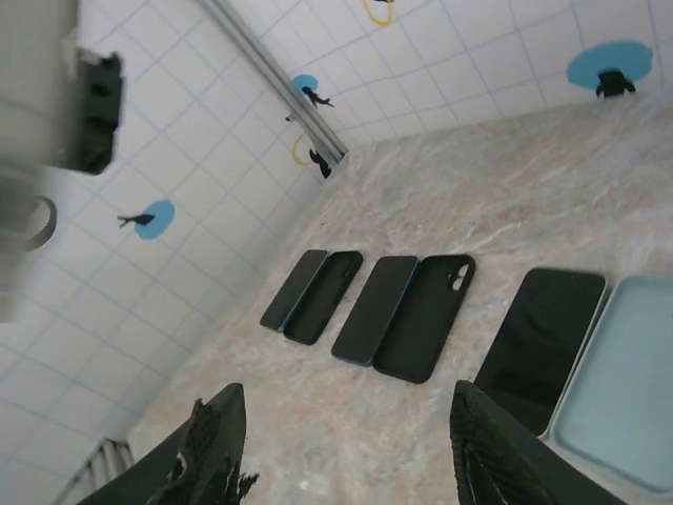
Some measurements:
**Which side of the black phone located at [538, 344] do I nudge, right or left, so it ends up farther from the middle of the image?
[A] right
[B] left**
B

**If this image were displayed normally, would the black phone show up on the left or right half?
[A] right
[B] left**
A

